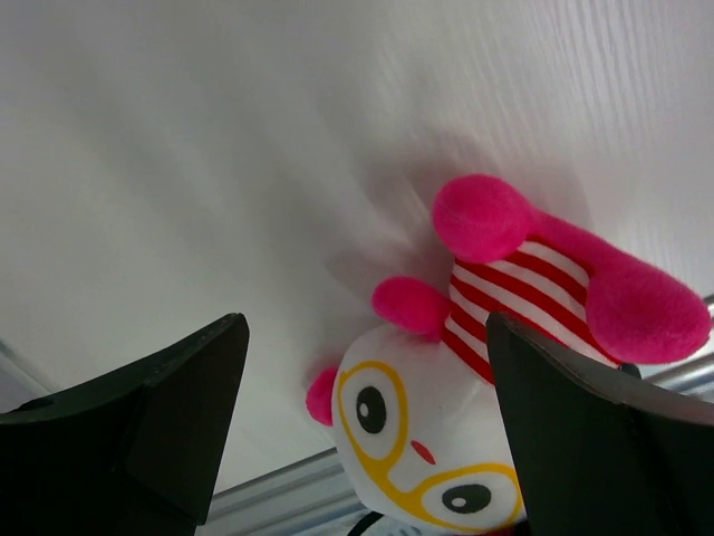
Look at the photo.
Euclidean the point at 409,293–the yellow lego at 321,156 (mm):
No yellow lego visible
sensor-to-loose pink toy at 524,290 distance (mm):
183
